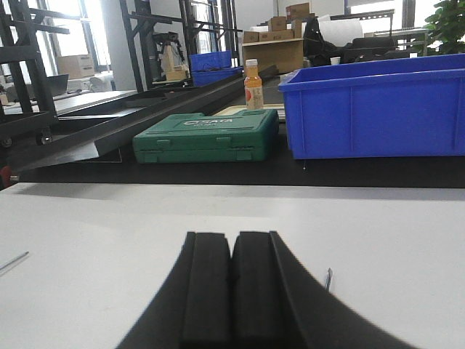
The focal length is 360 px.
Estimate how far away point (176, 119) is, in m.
1.049
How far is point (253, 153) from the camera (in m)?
0.835
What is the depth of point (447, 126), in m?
0.703
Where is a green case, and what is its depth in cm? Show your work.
Position in the image: (196, 137)
Edges: (133, 138), (276, 135)
Apparent span = √((276 - 133)² + (138 - 135)²) = 143 px
True span ≈ 36.3 cm
Distance from the camera = focal length · true span / apparent span = 360 · 36.3 / 143 = 91.4 cm
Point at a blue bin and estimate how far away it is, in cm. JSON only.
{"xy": [394, 107], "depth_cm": 71.7}
